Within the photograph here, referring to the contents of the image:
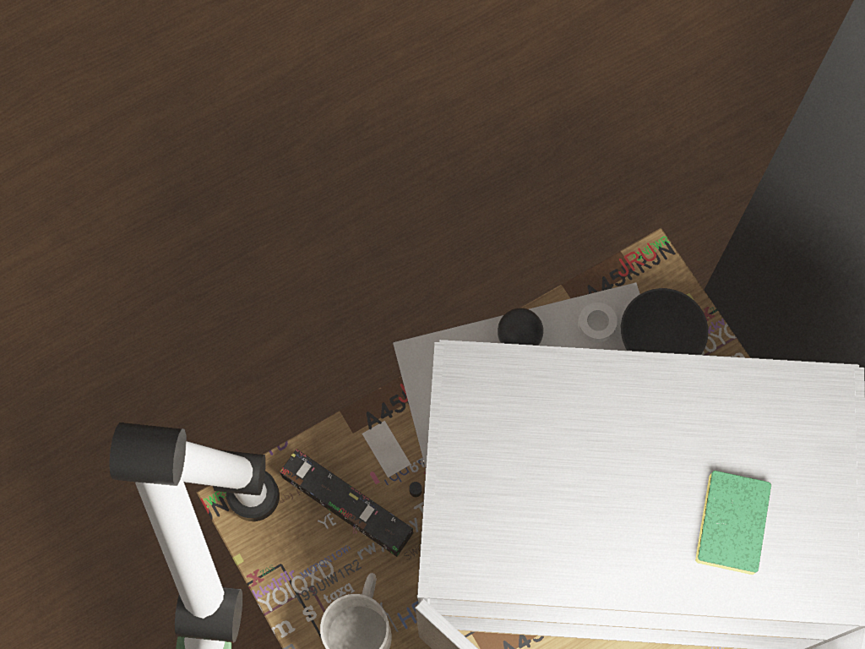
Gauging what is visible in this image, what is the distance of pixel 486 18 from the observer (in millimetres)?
3218

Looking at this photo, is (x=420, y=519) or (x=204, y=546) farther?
(x=420, y=519)

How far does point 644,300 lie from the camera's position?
214.7 cm

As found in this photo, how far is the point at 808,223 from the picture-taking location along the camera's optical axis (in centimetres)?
226.0

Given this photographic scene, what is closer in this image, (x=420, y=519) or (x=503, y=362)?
(x=503, y=362)

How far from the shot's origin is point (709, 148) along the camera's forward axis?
10.238 feet

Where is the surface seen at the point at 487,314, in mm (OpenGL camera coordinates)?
(113, 20, -3010)

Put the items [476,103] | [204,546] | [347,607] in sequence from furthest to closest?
[476,103]
[347,607]
[204,546]

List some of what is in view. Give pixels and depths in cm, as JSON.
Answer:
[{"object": "ball", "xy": [520, 328], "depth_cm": 209.8}, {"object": "sponge", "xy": [733, 522], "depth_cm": 171.7}]

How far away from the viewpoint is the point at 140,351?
2.990 metres

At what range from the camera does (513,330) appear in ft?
6.889

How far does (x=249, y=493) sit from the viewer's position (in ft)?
6.316

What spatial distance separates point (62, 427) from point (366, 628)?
3.728 feet

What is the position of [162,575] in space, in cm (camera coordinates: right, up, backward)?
(-52.1, -48.5, -285.2)

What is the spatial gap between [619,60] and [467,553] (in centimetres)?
171.6

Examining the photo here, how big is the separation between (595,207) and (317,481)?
123.0 centimetres

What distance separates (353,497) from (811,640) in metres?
0.641

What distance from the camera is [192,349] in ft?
9.813
